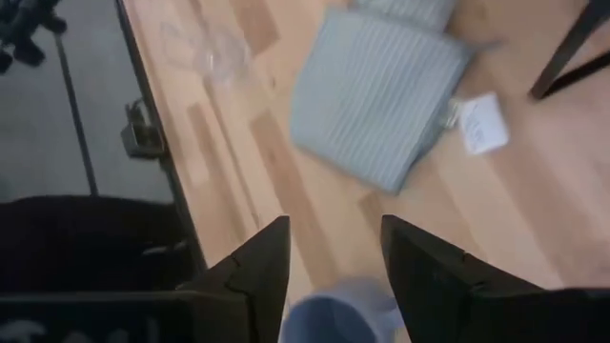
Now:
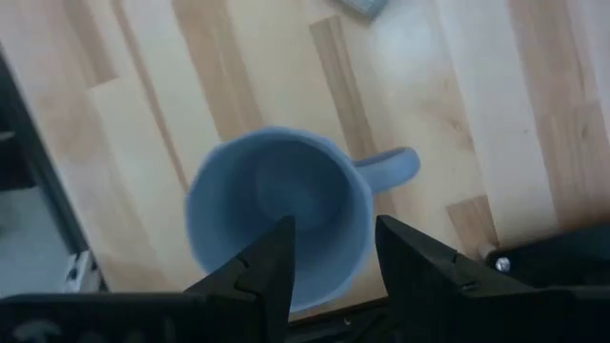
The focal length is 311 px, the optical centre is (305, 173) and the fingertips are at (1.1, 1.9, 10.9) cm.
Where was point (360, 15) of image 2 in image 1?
[389, 191]
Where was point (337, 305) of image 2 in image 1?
out of view
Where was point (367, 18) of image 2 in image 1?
[393, 194]
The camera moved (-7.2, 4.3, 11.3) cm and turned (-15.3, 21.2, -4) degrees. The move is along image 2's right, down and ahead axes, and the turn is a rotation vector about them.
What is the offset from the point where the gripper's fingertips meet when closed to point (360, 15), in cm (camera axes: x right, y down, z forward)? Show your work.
Same point in image 1: (389, 191)
Lens distortion: small
Without the rotation = (389, 191) rotated by (15.3, -21.2, 4) degrees = (273, 109)
Disparity in y = 109 − 15 = 94 px
Pixels from centre = 109 − 173 = -64 px
Depth = (focal length × move down − pixels from centre × move ahead) / disparity = (311 × 4.3 − (-64) × 11.3) / 94 = (1337.3 − (-723.2)) / 94 = 2060.5 / 94 = 21.9 cm
Right of the camera = (x − centre x) × depth / focal length = (360 − 305) × 21.9 / 311 = 3.9 cm
Down from the camera = (y − centre y) × depth / focal length = (15 − 173) × 21.9 / 311 = -11.1 cm
Offset = (right, down, depth) − fingertips = (3.9, -11.1, 21.9) − (1.1, 1.9, 10.9) = (2.8, -13.0, 11.0) cm
If I closed now, would that point be between the fingertips? no
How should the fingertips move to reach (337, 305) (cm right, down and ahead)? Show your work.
Same point in image 1: out of view, so can't triangulate
Estimated depth ≈ 25.0 cm
Right of the camera = (x − centre x) × depth / focal length = (337 − 305) × 25.0 / 311 = 2.6 cm
Down from the camera = (y − centre y) × depth / focal length = (305 − 173) × 25.0 / 311 = 10.6 cm
Offset = (right, down, depth) − fingertips = (2.6, 10.6, 25.0) − (1.1, 1.9, 10.9) = (1.5, 8.7, 14.1) cm
If I closed now, would that point be between the fingertips? no
